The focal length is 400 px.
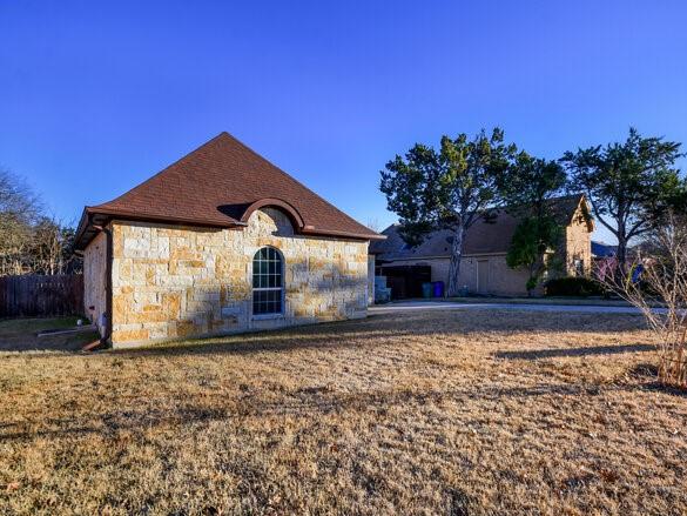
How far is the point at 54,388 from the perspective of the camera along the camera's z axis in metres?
5.78

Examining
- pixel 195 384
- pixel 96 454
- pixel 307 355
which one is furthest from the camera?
pixel 307 355

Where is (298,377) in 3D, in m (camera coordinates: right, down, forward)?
(-0.68, 1.84, 6.14)

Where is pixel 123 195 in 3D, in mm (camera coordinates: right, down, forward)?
(-5136, -1458, 9471)

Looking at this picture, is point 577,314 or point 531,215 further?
point 531,215

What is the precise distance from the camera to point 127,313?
355 inches

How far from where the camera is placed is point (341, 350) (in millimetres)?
8209

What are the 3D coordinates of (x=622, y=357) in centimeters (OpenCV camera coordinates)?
(508, 181, 706)

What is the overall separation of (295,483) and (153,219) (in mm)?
7731

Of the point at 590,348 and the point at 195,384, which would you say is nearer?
the point at 195,384

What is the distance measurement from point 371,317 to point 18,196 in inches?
887

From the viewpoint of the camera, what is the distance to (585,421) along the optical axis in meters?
4.29

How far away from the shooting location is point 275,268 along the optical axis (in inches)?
456

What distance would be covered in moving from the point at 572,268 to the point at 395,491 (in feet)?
86.6

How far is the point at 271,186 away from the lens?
12.6m

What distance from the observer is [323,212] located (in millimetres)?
13183

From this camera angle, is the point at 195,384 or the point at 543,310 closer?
the point at 195,384

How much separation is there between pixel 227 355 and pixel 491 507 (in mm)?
6147

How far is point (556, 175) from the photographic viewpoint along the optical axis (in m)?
23.3

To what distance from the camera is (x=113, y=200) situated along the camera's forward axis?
9185 mm

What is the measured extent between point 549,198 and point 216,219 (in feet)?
70.5

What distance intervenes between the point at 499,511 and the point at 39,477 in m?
3.60

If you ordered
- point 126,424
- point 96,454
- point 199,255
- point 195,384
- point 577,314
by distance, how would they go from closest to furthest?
point 96,454 → point 126,424 → point 195,384 → point 199,255 → point 577,314
